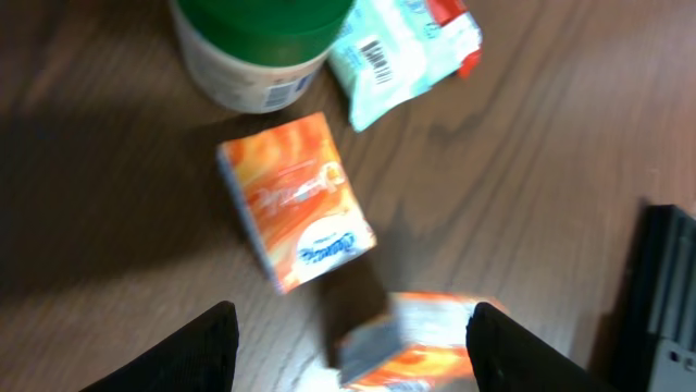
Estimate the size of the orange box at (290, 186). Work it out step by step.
Actual size ~ 7.1 cm
Endpoints: (266, 129), (326, 272)
Size in the image = sqrt((326 - 266)**2 + (272 - 129)**2) = 155 px
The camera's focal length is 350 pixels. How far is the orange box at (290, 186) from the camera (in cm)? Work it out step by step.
Depth = focal length * actual size / size in the image = 350 * 7.1 / 155 = 16.0 cm
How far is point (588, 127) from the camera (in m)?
0.276
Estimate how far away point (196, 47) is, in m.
0.135
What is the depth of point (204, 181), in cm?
17.7
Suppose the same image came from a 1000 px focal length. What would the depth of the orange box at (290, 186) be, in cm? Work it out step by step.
Depth = focal length * actual size / size in the image = 1000 * 7.1 / 155 = 45.8 cm
